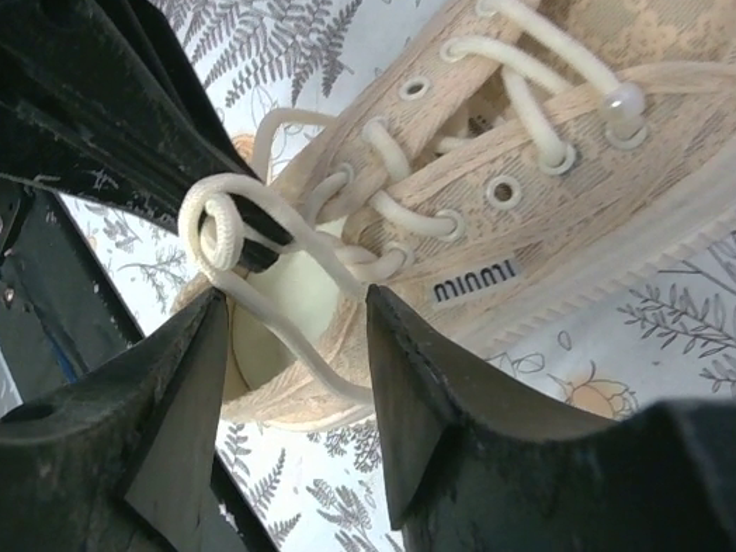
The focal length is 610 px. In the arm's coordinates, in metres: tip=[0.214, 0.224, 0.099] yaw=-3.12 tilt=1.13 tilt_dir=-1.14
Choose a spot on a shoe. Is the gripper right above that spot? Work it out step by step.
Shoe: at (642, 77)
Where the gripper would land: (330, 295)
Gap right in the image ≈ 0.071 m
Gap up in the image ≈ 0.049 m
Image right, in the arm's axes = (cos(yaw), sin(yaw)) = (cos(-3.12), sin(-3.12)) = (-1.000, -0.022)
Image up, in the arm's axes = (-sin(yaw), cos(yaw)) = (0.022, -1.000)
Move = gap right × image right + gap up × image up = 0.071 × (-1.000, -0.022) + 0.049 × (0.022, -1.000) = (-0.070, -0.051) m
New position = tip + move = (0.214, 0.224) + (-0.070, -0.051) = (0.144, 0.173) m
Length of the move = √((-0.070)² + (-0.051)²) = 0.087 m
Lined up (within 0.02 m)? 0.087 ≥ 0.02, so no
